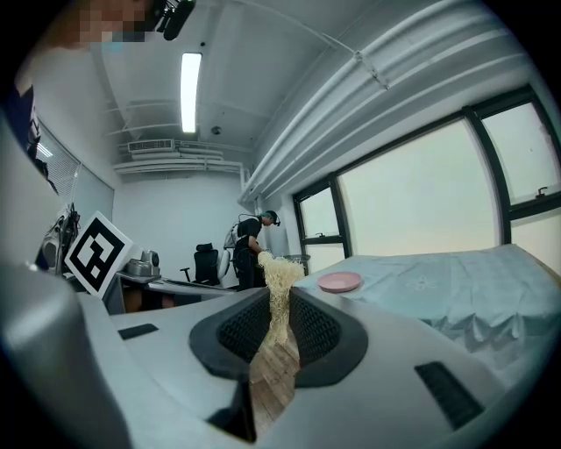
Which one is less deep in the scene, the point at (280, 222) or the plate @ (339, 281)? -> The plate @ (339, 281)
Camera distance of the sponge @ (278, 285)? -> 0.10 metres
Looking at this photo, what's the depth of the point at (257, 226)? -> 1.72 metres
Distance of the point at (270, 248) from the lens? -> 2.85 metres
